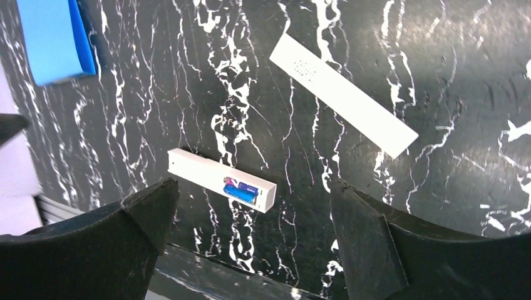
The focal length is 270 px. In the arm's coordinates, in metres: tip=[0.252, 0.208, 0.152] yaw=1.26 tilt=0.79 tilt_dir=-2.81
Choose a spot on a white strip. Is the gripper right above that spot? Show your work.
White strip: pixel (389, 134)
Spot straight below the gripper: (329, 138)
Error right in the image ≈ 0.054 m
Error up in the image ≈ 0.010 m
Image right, in the arm's axes = (cos(yaw), sin(yaw)) = (cos(1.26), sin(1.26)) = (0.306, 0.952)
Image up, in the arm's axes = (-sin(yaw), cos(yaw)) = (-0.952, 0.306)
Move = error right × image right + error up × image up = 0.054 × (0.306, 0.952) + 0.010 × (-0.952, 0.306) = (0.007, 0.054) m
New position = tip + move = (0.252, 0.208) + (0.007, 0.054) = (0.259, 0.262) m
Length of the move = √(0.007² + 0.054²) = 0.054 m
Lined up (within 0.02 m)? 0.054 ≥ 0.02, so no
